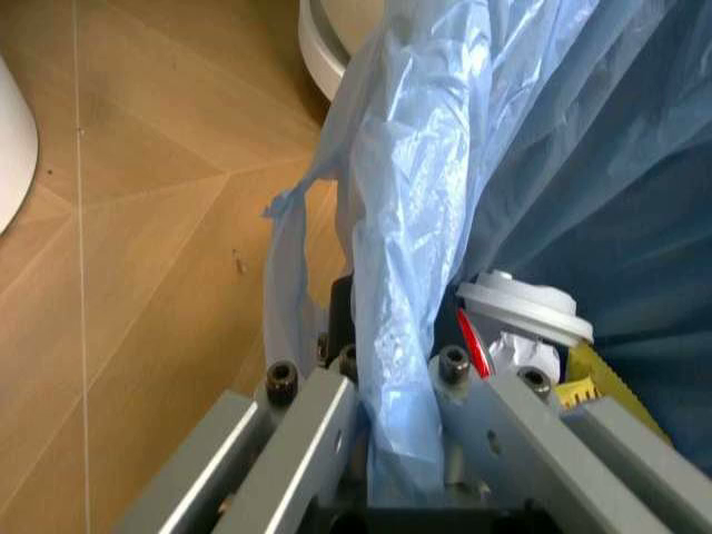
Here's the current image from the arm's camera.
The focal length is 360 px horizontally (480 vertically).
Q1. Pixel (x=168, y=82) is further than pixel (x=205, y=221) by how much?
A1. 8.6 cm

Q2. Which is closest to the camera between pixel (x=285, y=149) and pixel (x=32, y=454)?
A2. Pixel (x=32, y=454)

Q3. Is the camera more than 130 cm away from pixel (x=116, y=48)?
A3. No

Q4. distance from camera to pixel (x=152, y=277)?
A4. 47.1 cm

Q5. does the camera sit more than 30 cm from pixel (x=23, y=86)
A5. Yes

